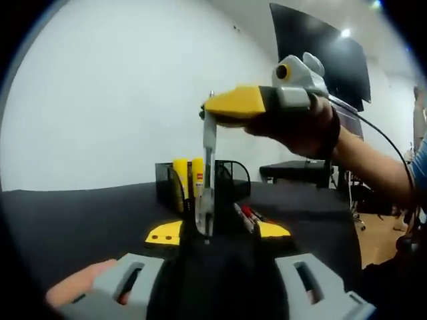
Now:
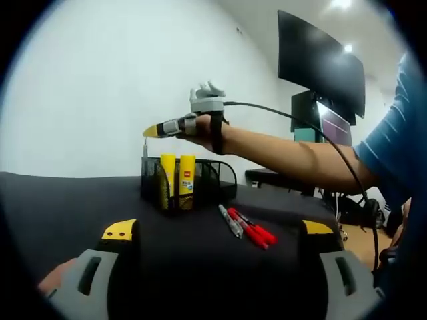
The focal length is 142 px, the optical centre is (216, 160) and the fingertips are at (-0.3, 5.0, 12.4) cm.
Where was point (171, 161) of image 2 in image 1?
[183, 164]
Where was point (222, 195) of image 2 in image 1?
[236, 194]
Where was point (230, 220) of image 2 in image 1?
[245, 218]
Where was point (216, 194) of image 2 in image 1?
[230, 193]
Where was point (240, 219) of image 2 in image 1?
[254, 215]
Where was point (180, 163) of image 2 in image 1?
[192, 166]
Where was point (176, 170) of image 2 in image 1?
[189, 173]
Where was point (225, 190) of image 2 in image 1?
[239, 188]
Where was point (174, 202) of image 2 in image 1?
[189, 204]
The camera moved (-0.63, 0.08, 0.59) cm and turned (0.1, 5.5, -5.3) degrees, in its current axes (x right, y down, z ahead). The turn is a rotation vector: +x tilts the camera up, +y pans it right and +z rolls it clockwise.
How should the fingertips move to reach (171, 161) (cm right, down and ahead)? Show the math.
Same point in image 1: (183, 164)
Lens distortion: small
With the camera's turn undone = (183, 164) rotated by (-0.1, -5.5, 5.3) degrees = (168, 161)
Parallax in x = 168 - 171 = -3 px, too small to triangulate
Depth ~ 26.1 cm
Right of the camera ~ -8.6 cm
Down from the camera ~ 0.1 cm
From the fingertips = (right, down, depth) - fingertips = (-8.6, 0.1, 26.1) - (-0.3, 5.0, 12.4) = (-8.3, -4.9, 13.7) cm
Between the fingers? no
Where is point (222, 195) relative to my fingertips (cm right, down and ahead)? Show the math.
Same point in image 1: (236, 194)
Lens distortion: small
With the camera's turn undone = (236, 194) rotated by (-0.1, -5.5, 5.3) degrees = (219, 195)
Parallax in x = 219 - 222 = -3 px, too small to triangulate
Depth ~ 36.5 cm
Right of the camera ~ 1.5 cm
Down from the camera ~ 9.3 cm
From the fingertips = (right, down, depth) - fingertips = (1.5, 9.3, 36.5) - (-0.3, 5.0, 12.4) = (1.8, 4.3, 24.1) cm
Between the fingers? no
